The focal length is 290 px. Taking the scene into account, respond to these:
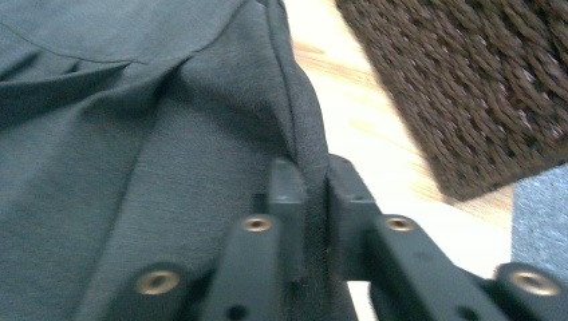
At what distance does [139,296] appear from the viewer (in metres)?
0.053

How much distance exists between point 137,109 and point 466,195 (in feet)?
0.690

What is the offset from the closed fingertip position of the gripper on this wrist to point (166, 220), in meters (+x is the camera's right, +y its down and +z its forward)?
(-0.069, 0.024, 0.036)

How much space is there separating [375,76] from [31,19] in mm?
271

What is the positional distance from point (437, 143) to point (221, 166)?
0.131 m

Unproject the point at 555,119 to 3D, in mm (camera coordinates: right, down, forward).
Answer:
(112, -17, 120)

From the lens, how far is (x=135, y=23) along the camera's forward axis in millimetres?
223

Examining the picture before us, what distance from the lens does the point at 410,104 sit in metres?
0.191

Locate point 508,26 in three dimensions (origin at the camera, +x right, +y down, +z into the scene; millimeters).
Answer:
(96, -57, 123)

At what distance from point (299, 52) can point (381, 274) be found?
196 millimetres

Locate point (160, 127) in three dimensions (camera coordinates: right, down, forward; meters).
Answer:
(-0.078, -0.021, 0.184)

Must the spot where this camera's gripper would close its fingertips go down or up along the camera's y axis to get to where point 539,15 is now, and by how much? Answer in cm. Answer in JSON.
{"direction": "up", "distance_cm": 6.3}

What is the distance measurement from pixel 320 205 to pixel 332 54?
16.7 cm

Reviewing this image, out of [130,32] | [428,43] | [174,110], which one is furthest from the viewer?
[130,32]

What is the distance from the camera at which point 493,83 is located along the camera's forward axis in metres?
0.137

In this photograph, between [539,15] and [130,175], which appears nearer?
[539,15]

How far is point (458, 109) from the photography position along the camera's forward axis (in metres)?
0.157

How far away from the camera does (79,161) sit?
172 mm

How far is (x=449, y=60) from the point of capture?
0.507ft

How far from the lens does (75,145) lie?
174 millimetres

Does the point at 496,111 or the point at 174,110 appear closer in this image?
the point at 496,111

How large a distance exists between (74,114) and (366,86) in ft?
0.651

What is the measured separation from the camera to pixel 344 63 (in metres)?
0.225

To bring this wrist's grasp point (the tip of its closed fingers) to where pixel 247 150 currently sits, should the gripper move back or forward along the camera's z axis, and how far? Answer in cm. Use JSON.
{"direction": "forward", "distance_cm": 5.5}

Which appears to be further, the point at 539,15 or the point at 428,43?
the point at 428,43

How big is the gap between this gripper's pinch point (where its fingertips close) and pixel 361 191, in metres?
0.033

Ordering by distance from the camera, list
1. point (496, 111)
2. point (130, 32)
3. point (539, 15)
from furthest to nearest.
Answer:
point (130, 32) > point (496, 111) > point (539, 15)
